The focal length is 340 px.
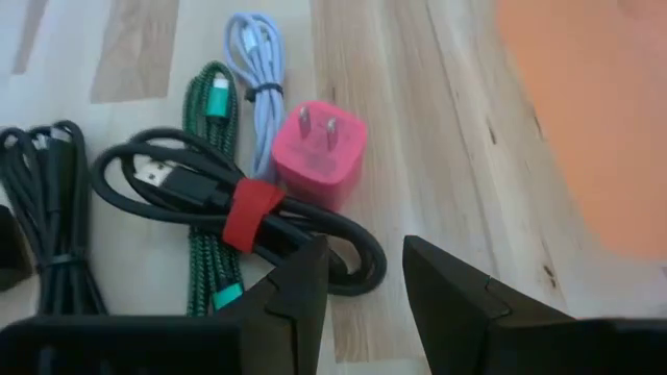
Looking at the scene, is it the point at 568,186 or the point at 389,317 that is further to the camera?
the point at 568,186

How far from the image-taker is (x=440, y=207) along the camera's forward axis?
17.0cm

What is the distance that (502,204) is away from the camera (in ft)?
0.559

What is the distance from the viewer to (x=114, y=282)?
0.159 m

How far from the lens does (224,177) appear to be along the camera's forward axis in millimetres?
146

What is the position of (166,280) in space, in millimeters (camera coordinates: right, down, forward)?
(-80, 43, 159)

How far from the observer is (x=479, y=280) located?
0.243 ft

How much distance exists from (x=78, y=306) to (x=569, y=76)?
27.7 cm

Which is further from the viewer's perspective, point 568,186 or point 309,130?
point 568,186

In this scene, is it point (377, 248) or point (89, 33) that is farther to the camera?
point (89, 33)

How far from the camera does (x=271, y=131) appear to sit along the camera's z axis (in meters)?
0.164

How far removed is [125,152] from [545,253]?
0.197m

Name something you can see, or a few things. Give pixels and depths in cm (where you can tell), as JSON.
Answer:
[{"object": "red tie", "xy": [248, 215]}, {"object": "pink plug", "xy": [317, 156], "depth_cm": 13.8}, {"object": "pale cable", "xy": [255, 63]}, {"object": "green braided cable", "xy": [208, 124]}]

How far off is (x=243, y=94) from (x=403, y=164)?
0.100 meters

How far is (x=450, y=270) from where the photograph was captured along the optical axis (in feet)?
0.260

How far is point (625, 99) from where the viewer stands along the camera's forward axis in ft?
0.628

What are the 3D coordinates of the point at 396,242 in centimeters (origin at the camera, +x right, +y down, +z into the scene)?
(2.9, 2.5, 16.4)

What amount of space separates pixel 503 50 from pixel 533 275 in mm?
134
